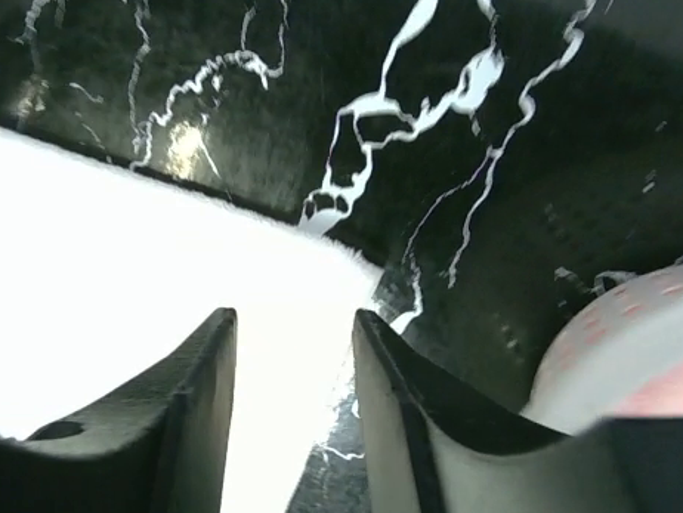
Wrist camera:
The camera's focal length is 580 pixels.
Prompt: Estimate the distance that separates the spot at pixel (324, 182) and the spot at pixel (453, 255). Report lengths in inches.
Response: 2.0 inches

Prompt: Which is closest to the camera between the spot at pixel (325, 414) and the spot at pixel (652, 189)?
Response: The spot at pixel (652, 189)

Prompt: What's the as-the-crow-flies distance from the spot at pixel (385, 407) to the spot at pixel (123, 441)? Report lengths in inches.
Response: 1.8 inches

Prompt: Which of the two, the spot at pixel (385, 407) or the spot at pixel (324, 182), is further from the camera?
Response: The spot at pixel (324, 182)

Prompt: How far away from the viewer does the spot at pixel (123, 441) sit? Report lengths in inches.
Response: 2.6 inches

